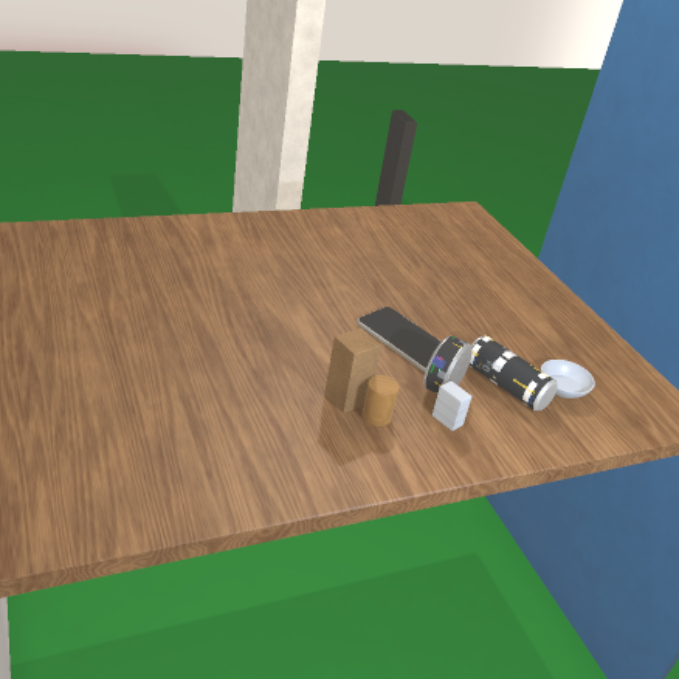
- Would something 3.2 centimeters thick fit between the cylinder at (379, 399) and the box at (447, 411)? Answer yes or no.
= Yes
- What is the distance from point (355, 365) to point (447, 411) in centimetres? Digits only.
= 14.7
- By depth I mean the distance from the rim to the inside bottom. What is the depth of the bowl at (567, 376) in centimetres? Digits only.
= 1.9
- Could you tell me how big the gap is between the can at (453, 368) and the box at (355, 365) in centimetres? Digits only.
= 7.8
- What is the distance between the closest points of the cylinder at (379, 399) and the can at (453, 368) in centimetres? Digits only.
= 5.9
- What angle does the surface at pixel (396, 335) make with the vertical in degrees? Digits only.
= 89
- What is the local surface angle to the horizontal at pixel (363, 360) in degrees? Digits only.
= 89
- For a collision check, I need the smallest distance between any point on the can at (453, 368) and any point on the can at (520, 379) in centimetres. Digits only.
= 2.1
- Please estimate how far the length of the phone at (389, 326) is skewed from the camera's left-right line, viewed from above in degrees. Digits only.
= 47
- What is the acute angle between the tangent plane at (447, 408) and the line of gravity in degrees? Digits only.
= 0
